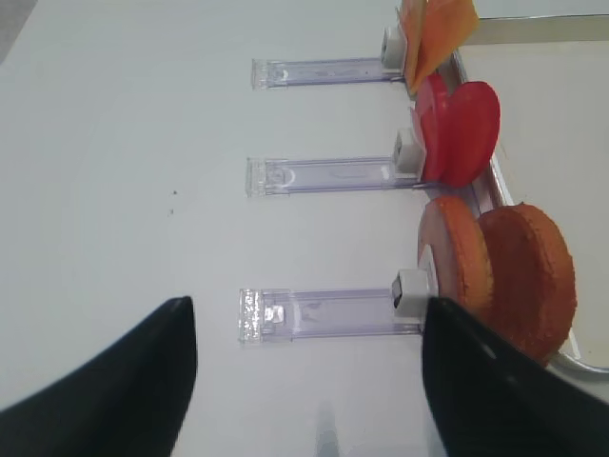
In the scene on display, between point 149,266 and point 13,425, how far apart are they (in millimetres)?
306

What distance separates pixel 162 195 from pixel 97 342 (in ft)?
0.427

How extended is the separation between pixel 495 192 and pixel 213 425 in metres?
0.270

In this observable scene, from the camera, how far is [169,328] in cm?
9.9

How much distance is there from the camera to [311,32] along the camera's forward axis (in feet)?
1.753

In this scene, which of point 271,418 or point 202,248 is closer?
point 271,418

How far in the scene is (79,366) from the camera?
0.315 metres

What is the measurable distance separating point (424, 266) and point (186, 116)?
279 millimetres

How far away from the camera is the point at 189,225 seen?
382mm

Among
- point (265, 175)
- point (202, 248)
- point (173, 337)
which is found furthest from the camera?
point (265, 175)

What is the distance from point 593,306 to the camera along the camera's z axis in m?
0.334

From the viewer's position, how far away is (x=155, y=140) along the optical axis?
441 millimetres

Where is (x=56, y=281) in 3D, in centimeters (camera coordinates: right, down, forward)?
(-18.8, 5.6, 35.5)

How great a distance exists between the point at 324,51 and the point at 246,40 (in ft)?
0.300

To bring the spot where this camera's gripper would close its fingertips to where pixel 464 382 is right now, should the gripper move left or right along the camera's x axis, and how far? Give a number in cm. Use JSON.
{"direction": "right", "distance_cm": 3.0}

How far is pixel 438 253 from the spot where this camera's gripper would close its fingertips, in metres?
0.179

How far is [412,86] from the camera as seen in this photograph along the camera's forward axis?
18.20 inches

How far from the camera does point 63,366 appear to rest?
0.316 m

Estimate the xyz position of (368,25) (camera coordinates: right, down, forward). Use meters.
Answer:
(0.073, -0.209, 0.538)

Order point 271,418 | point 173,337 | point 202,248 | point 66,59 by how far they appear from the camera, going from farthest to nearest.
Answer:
point 66,59 → point 202,248 → point 271,418 → point 173,337

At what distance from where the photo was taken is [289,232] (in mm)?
375

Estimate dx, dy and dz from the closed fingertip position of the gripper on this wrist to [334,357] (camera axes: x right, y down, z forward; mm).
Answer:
(18, 73, 193)

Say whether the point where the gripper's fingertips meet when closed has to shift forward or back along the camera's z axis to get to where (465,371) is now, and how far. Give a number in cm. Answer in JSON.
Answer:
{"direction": "back", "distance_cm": 3.0}

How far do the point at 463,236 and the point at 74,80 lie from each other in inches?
17.31

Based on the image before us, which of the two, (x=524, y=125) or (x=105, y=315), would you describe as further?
(x=524, y=125)

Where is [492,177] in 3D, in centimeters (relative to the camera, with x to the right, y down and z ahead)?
(15.1, -2.4, 37.8)
